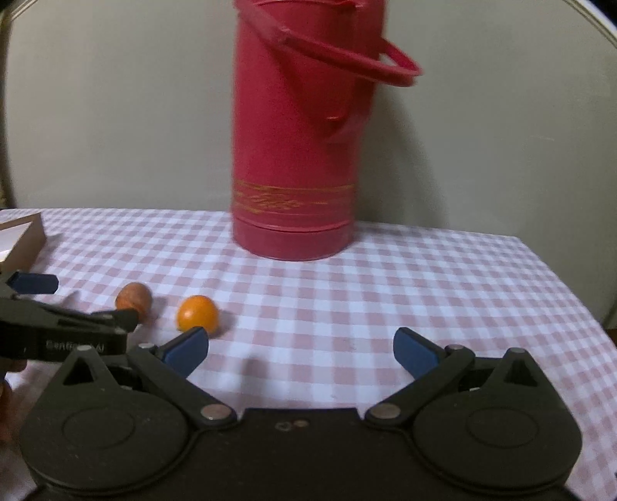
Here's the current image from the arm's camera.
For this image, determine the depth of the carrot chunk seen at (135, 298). Close to 199 millimeters.
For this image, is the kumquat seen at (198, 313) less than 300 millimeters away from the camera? Yes.
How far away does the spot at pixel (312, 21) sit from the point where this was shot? Approximately 187 millimeters.
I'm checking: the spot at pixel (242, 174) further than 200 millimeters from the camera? Yes.
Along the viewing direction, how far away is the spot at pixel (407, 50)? Depth: 305 millimeters.
